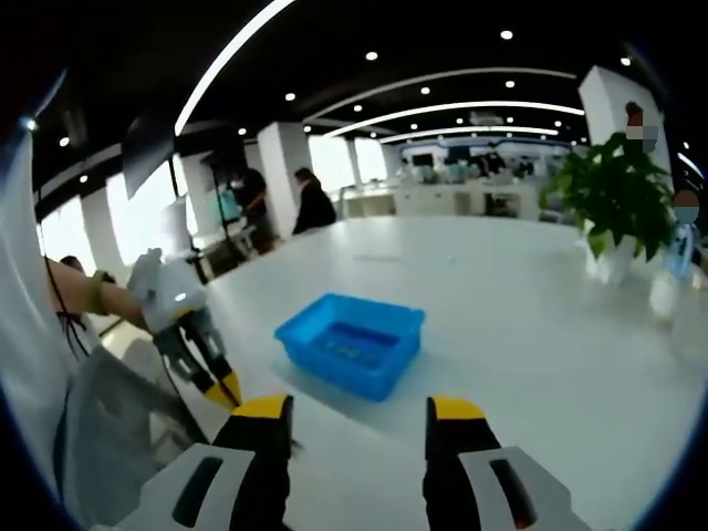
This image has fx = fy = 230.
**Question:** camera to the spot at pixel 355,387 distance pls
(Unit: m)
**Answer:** 0.245 m

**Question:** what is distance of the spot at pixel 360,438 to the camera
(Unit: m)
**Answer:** 0.195 m

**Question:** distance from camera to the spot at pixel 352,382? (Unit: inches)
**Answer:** 9.6 in

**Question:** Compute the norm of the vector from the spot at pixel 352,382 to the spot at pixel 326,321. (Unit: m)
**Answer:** 0.145 m

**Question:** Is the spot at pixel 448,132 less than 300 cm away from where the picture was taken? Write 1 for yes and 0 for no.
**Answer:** 0

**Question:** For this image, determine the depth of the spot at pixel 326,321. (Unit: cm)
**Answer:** 37.2 cm

